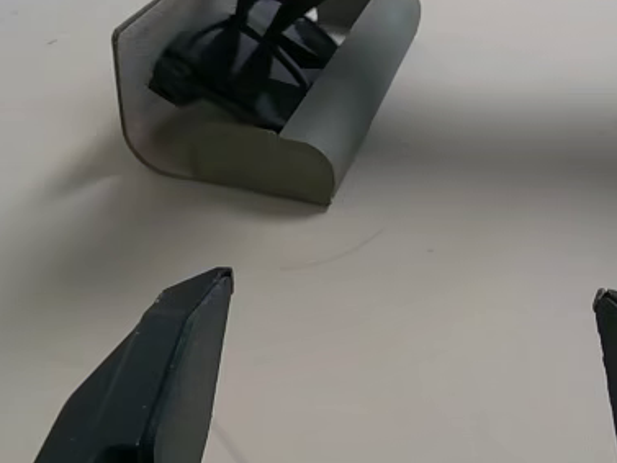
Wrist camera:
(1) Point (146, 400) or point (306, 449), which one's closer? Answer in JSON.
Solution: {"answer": "point (146, 400)"}
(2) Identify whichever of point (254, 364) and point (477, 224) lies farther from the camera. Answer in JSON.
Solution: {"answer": "point (477, 224)"}
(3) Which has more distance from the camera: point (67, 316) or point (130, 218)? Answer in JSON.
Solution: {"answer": "point (130, 218)"}
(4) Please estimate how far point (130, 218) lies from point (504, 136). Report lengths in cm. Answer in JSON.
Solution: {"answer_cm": 16.1}
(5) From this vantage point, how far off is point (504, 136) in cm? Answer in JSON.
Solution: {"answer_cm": 27.9}
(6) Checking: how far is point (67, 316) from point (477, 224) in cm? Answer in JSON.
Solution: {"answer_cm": 14.8}
